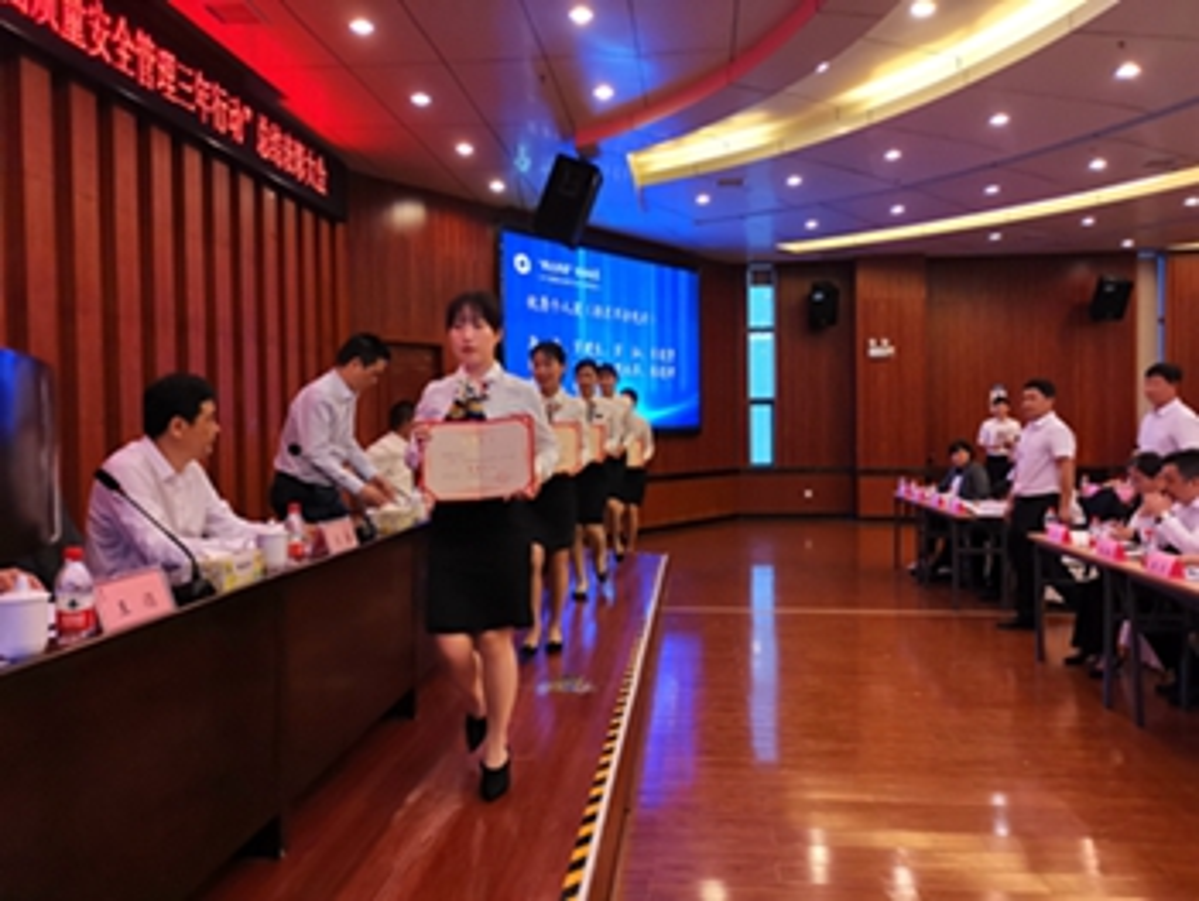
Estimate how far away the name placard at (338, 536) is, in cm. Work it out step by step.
Edge pixels: (315, 542), (356, 533)
Physical span across the view ≈ 14.4 cm
Span in pixels = sqrt((356 - 315)^2 + (542 - 533)^2) = 42 px
Focal length ≈ 940 px
Distance from the camera = focal length * physical span / span in pixels = 940 * 14.4 / 42 = 322.3 cm
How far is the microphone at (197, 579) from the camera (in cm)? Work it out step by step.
Edge pixels: (100, 466), (188, 603)
Physical span across the view ≈ 41.1 cm
Span in pixels = sqrt((188 - 100)^2 + (603 - 466)^2) = 163 px
Distance from the camera = focal length * physical span / span in pixels = 940 * 41.1 / 163 = 237.0 cm
